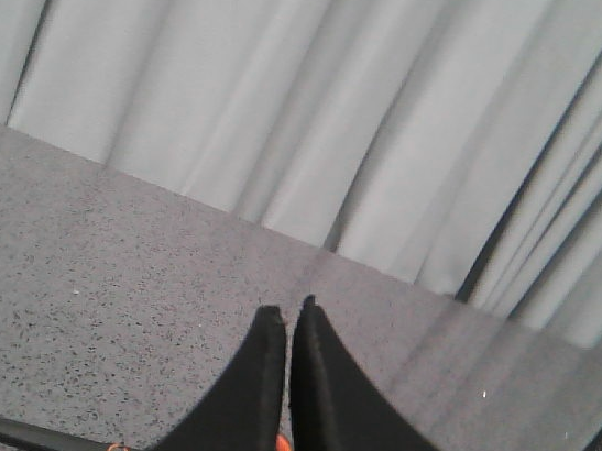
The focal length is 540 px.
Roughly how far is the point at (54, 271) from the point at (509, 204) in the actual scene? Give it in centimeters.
62.2 centimeters
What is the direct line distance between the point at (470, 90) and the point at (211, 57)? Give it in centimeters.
31.0 centimeters
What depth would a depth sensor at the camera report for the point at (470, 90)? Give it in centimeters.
65.1 centimeters
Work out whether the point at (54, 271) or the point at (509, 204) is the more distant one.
the point at (509, 204)
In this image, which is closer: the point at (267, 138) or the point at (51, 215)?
the point at (51, 215)
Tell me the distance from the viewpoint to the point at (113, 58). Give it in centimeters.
54.9 centimeters
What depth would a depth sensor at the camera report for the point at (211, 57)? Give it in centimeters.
58.0 centimeters
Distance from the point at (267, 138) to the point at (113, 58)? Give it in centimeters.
18.8 centimeters
